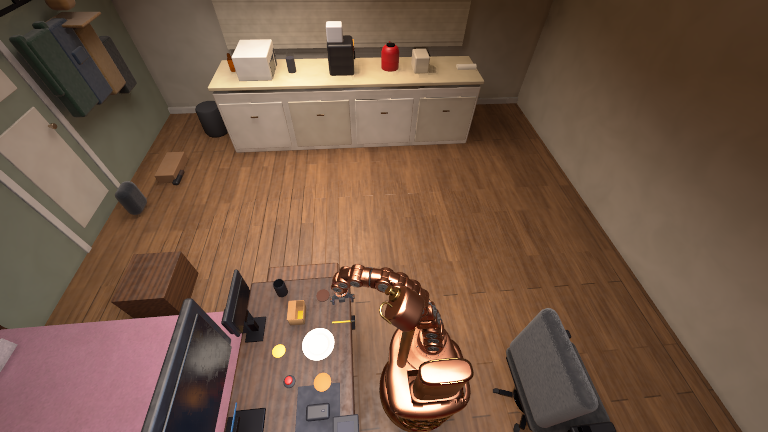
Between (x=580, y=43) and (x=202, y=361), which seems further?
(x=580, y=43)

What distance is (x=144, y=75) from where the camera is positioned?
4.326 metres

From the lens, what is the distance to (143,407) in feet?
6.448

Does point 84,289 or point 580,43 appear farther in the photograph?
point 580,43

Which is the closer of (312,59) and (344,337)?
(344,337)

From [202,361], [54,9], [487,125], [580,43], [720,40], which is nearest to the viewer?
[202,361]

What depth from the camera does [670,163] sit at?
9.233 ft

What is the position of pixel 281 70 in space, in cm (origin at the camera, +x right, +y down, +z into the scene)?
(-125.0, -177.5, 389.9)

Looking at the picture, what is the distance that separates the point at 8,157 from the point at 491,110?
5565mm

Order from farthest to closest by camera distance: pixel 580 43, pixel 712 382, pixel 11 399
pixel 580 43
pixel 712 382
pixel 11 399

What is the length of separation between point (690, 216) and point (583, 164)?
1.370 meters

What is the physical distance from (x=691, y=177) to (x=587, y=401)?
7.750 ft

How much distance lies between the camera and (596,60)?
3.581 meters

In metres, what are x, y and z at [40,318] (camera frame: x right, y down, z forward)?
(-2.941, 0.877, 2.736)

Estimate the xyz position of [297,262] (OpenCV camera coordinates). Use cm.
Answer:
(-87.7, 47.2, 324.2)

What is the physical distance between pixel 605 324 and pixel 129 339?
384.6 cm

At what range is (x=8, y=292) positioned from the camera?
2.500 metres

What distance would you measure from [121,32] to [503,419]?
5806mm

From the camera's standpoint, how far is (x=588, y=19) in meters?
3.663

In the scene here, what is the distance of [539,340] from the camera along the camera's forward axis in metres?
1.704

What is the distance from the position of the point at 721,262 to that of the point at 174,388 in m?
3.583

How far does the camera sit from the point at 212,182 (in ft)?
12.970

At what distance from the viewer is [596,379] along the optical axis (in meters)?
2.601
